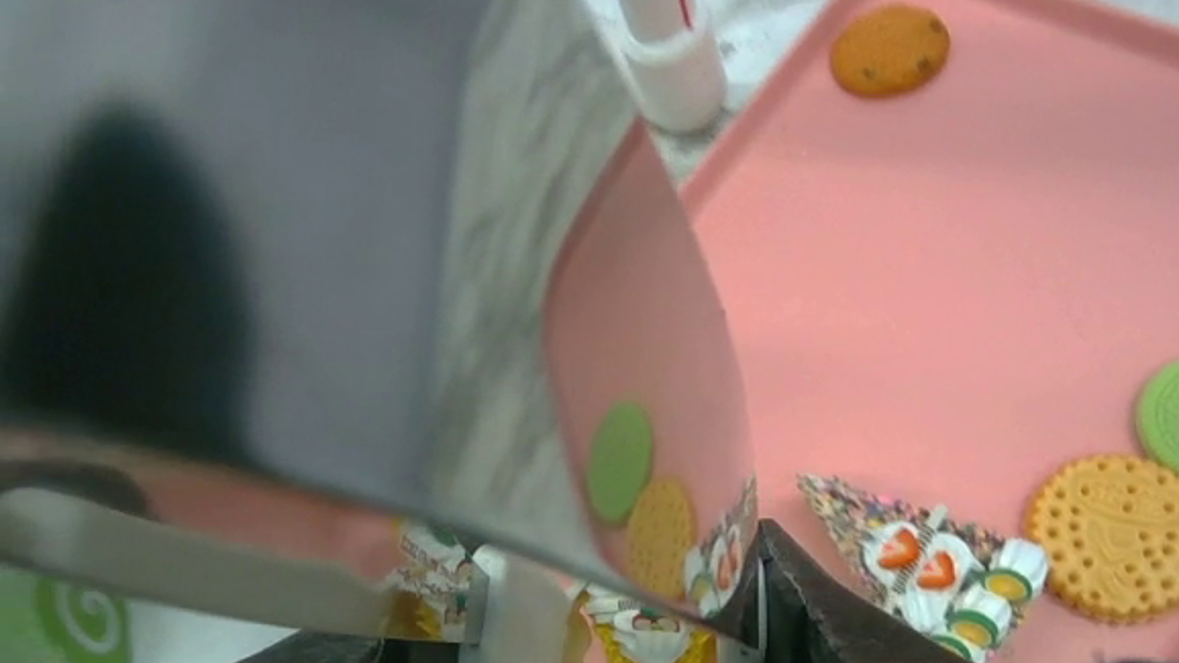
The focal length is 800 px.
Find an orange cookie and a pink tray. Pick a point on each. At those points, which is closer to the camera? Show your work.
Orange cookie: at (1126, 531), depth: about 22.5 cm
Pink tray: at (959, 266), depth: about 27.4 cm
Comparison: 22.5 < 27.4
Closer to the camera: orange cookie
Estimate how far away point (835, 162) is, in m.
0.30
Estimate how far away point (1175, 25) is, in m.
0.27
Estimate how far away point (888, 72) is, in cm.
29.9
